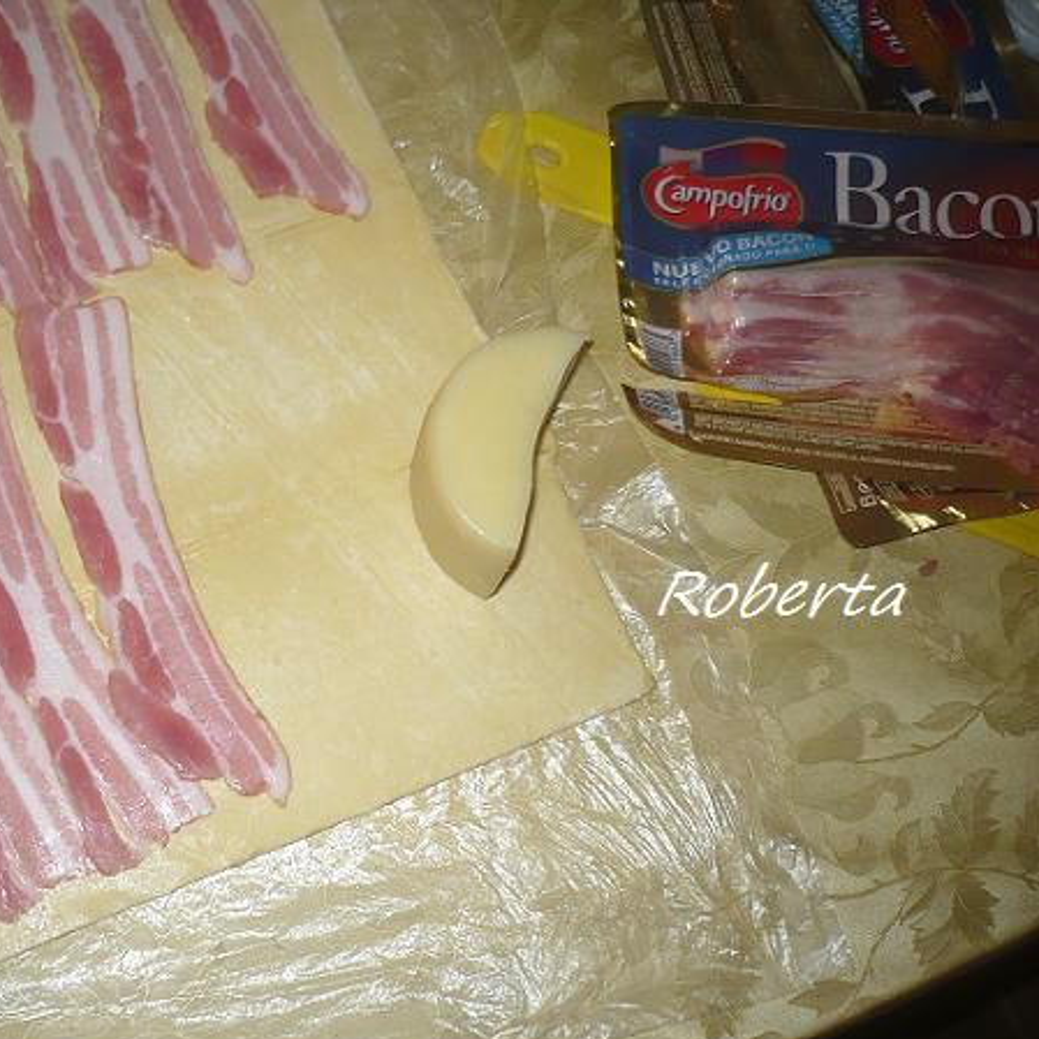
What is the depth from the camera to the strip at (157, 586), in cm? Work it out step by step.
Edge pixels: (63, 306), (239, 793)
Physical size across the view ≈ 20.8 cm
Apparent size = sqrt((239 - 63)^2 + (793 - 306)^2) = 518 px
Focal length ≈ 1480 px
Distance = focal length * physical size / apparent size = 1480 * 20.8 / 518 = 59.4 cm
